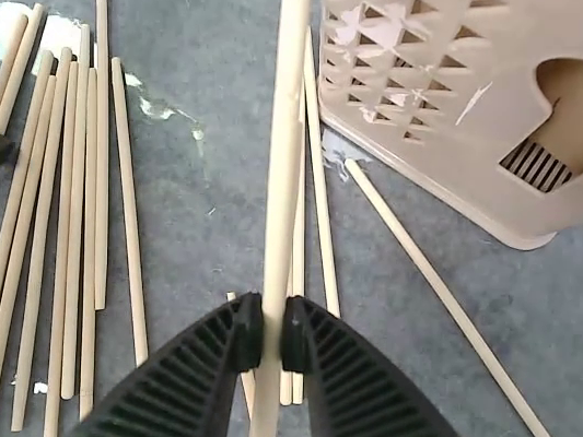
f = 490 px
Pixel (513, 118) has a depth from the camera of 16 centimeters.
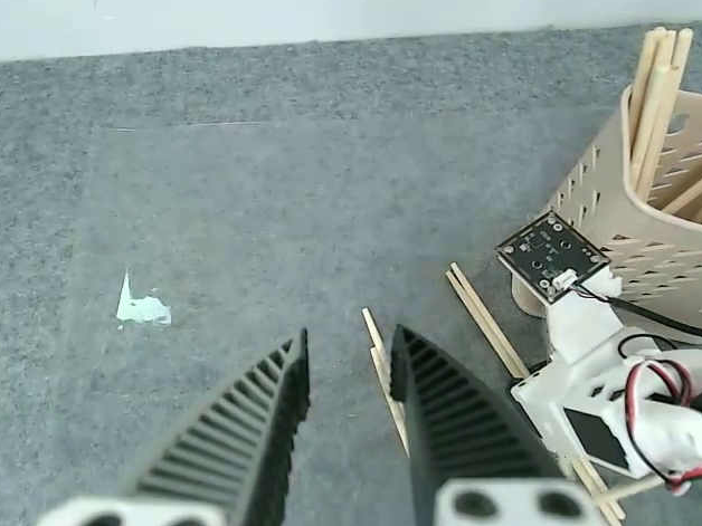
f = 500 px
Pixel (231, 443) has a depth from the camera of 9 centimeters.
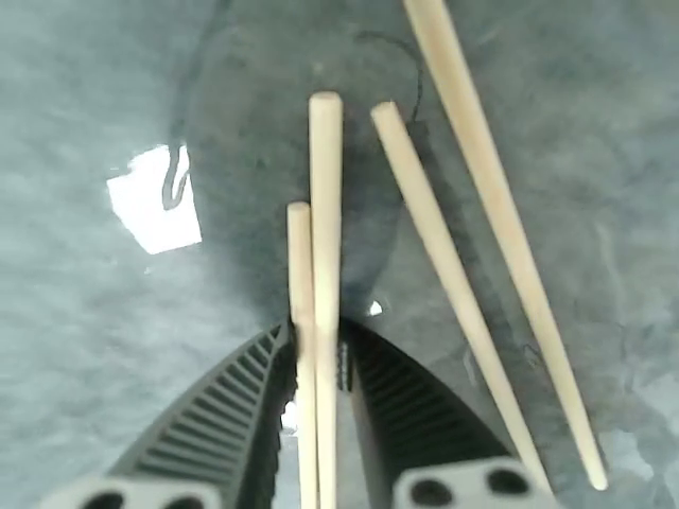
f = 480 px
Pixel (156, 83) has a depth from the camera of 8 centimeters.
